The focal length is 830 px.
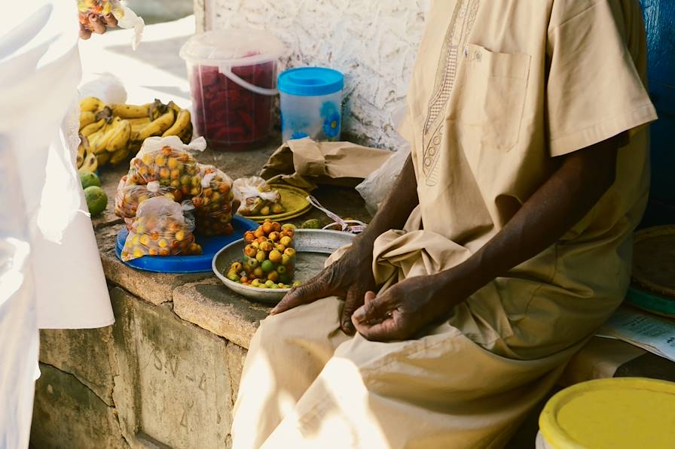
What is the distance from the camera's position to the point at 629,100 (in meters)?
1.78

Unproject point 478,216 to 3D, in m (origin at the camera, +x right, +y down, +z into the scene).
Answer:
(0.36, -0.02, 2.12)

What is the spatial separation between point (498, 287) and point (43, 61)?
147 centimetres

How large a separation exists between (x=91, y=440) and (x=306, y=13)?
7.86ft

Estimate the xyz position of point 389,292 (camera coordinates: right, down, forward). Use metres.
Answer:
(0.13, 0.17, 2.03)

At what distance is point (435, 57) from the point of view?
2.25m

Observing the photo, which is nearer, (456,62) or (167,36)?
(456,62)

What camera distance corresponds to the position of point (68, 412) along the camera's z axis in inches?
146

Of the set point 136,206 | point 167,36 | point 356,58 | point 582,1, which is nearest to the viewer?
point 582,1

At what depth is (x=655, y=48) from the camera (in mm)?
2744

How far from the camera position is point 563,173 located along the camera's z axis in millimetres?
1900

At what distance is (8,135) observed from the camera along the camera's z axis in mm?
2447

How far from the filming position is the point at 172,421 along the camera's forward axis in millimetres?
3229

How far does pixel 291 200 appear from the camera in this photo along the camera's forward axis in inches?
146

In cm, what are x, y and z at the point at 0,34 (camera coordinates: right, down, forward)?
(-97, -55, 237)

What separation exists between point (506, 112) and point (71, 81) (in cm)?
137

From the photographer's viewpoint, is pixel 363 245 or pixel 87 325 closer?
pixel 363 245

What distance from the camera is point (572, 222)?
1.93m

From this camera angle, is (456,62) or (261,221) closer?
(456,62)

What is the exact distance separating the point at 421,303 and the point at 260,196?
1.70 metres

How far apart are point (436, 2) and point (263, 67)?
217cm

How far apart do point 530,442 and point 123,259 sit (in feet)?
5.36

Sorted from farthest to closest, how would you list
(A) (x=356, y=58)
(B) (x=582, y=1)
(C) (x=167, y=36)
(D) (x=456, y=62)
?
1. (C) (x=167, y=36)
2. (A) (x=356, y=58)
3. (D) (x=456, y=62)
4. (B) (x=582, y=1)
